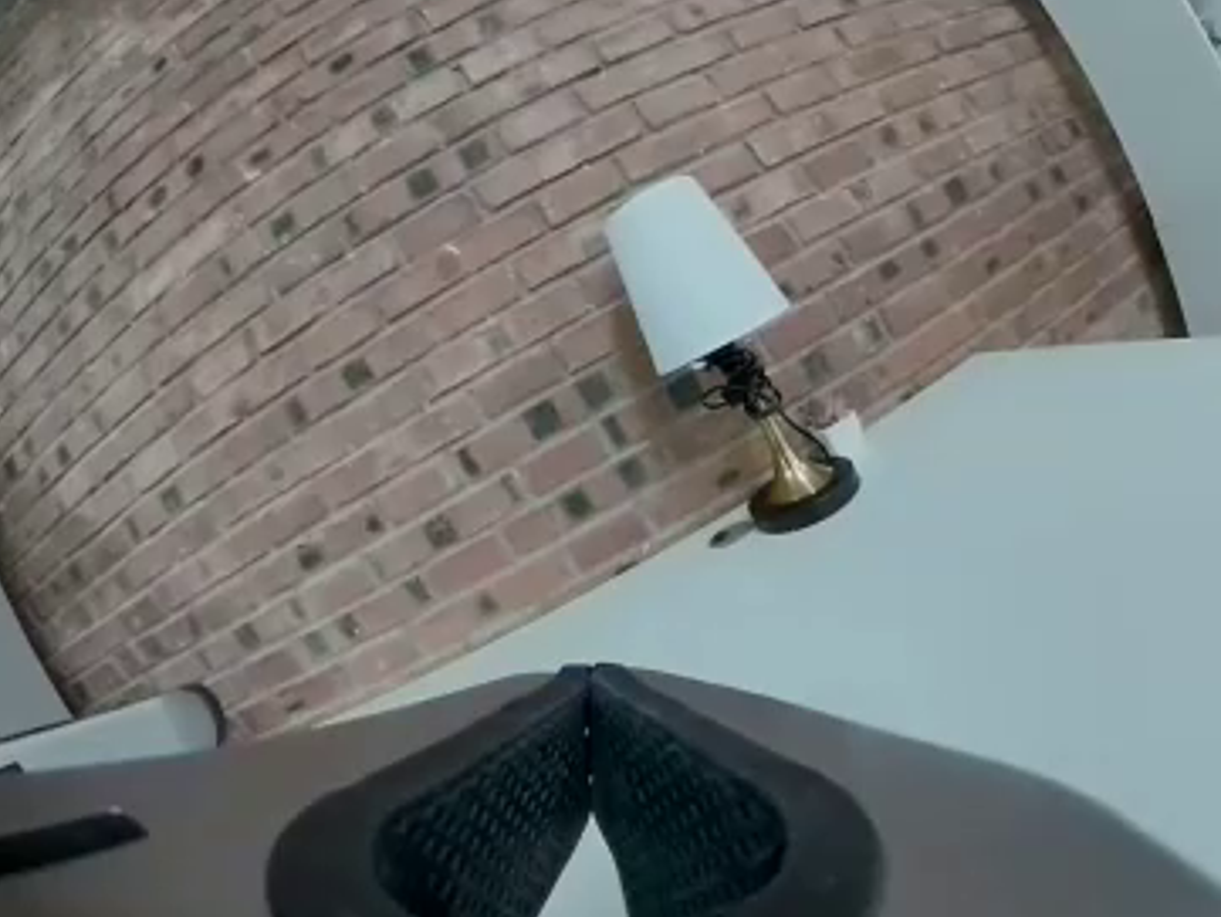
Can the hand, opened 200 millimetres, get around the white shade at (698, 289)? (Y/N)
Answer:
Y
